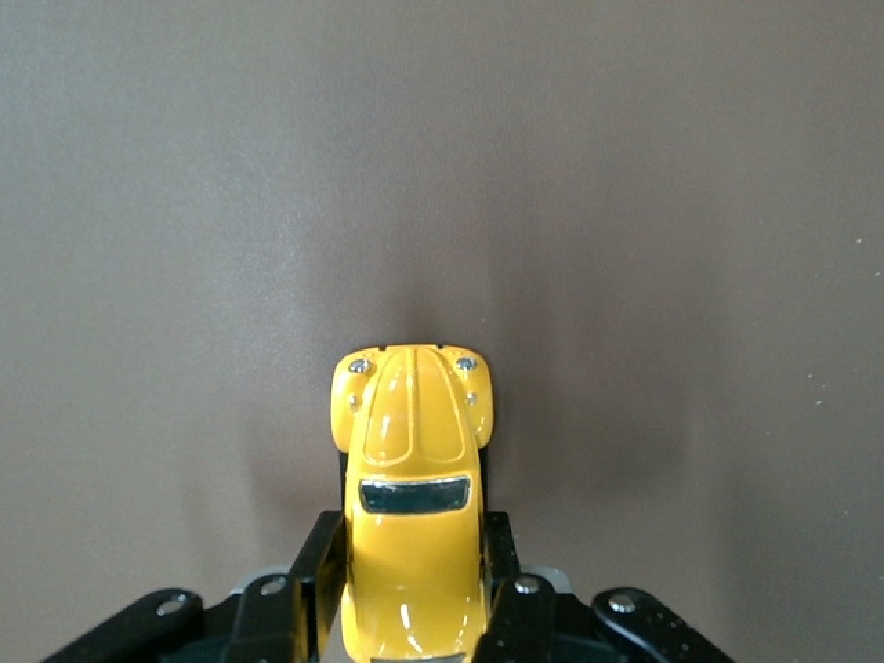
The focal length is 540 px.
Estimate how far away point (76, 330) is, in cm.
16.3
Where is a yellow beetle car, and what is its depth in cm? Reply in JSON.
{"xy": [412, 408], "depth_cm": 14.7}
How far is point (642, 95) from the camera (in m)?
0.168
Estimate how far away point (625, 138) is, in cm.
16.9
